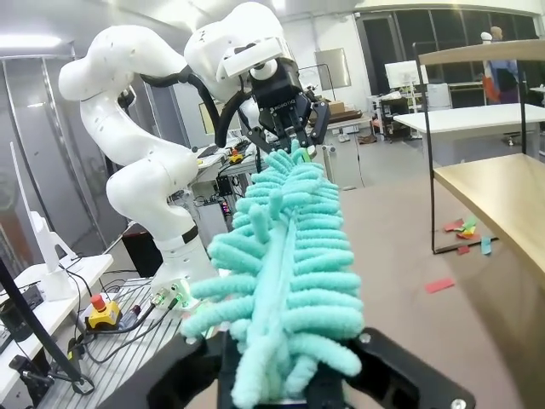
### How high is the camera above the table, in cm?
The camera is at 33.3 centimetres.

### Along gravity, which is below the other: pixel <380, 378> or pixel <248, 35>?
It's pixel <380, 378>.

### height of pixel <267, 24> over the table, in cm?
It's 44.9 centimetres up.

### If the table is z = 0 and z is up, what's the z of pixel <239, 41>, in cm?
Its height is 42.7 centimetres.

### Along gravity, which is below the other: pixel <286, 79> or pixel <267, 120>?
Pixel <267, 120> is lower.

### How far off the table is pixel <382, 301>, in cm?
It's 0.0 centimetres up.

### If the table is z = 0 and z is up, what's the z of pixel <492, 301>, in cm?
Its height is 0.0 centimetres.

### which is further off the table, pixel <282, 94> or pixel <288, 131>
It's pixel <282, 94>.

